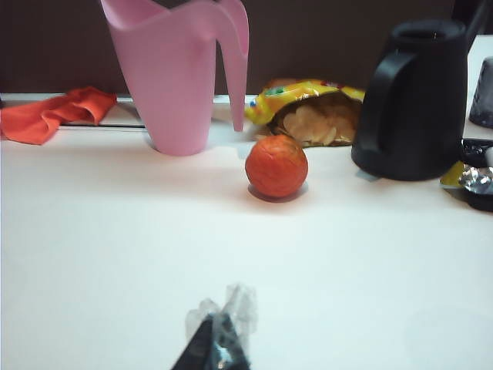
### the orange fruit broader than 5 centimetres
yes

### Find which of the orange fruit and the orange cloth lies farther from the camera.
orange cloth

